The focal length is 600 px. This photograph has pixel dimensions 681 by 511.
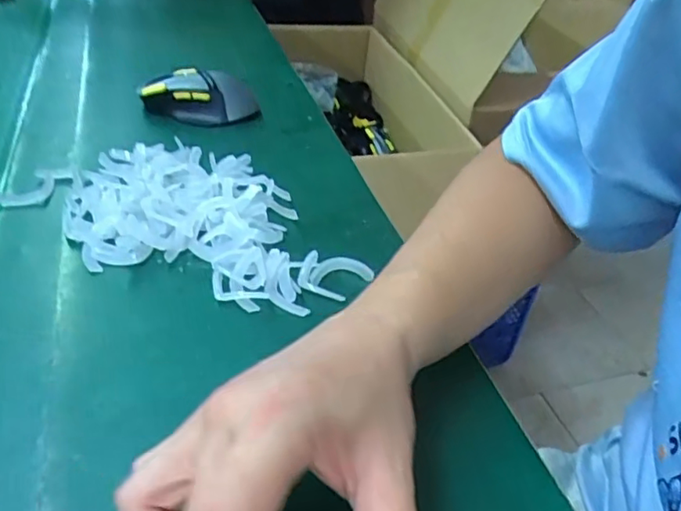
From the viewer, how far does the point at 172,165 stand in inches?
20.10

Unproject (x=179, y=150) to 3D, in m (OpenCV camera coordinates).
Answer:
(-0.148, -0.097, 0.550)

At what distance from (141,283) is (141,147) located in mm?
169

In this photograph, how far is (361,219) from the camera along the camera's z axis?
19.48 inches

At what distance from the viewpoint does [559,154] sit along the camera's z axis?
350 mm

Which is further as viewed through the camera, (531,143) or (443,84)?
(443,84)

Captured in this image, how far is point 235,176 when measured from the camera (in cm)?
50.4

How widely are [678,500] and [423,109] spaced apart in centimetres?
107.5

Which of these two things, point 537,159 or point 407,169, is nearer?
point 537,159

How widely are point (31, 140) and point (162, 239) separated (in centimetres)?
21.3

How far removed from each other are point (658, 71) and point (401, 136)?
100.5cm

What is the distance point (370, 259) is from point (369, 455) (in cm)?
22.1

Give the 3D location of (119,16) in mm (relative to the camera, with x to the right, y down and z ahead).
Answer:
(-353, -382, 953)

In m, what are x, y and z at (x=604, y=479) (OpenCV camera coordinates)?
(0.189, 0.160, 0.427)

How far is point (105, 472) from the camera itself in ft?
0.96

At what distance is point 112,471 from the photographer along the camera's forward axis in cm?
29.4

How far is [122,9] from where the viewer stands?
95.2 centimetres

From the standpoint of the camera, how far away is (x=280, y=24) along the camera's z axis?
1118 millimetres

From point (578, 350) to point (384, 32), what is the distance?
2.553 ft

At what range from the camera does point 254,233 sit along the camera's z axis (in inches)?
17.36

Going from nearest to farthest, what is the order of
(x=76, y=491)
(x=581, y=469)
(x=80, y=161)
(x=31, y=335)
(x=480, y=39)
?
(x=76, y=491)
(x=31, y=335)
(x=581, y=469)
(x=80, y=161)
(x=480, y=39)

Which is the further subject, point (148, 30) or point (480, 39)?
point (480, 39)

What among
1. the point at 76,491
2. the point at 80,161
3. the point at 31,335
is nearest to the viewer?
the point at 76,491
